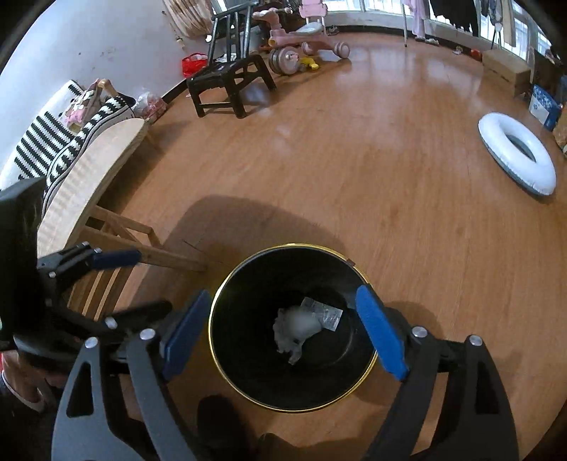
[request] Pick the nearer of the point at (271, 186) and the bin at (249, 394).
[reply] the bin at (249, 394)
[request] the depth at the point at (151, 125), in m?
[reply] 1.508 meters
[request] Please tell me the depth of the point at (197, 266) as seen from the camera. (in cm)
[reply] 61.0 centimeters
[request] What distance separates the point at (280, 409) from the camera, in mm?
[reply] 209 millimeters
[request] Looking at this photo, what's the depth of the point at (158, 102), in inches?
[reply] 58.4 inches
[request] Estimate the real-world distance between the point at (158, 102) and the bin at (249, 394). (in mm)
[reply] 2190 millimeters
